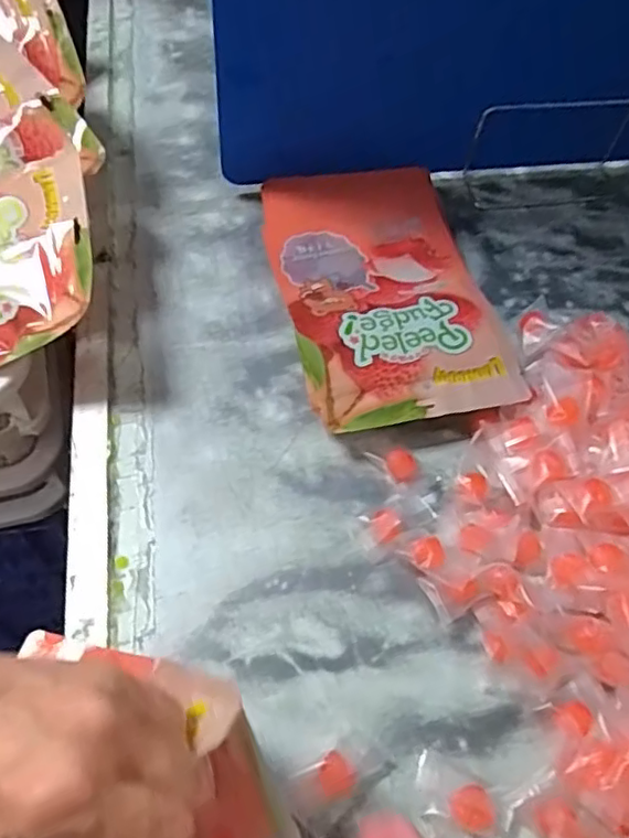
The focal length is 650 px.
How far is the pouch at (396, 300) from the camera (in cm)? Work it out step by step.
Edges: (353, 172), (426, 419)
Actual size ≈ 21.0 cm
Size in the image = √((426 - 353)² + (419 - 172)²) = 258 px
Distance from the camera = focal length · actual size / size in the image = 650 · 21.0 / 258 = 52.9 cm
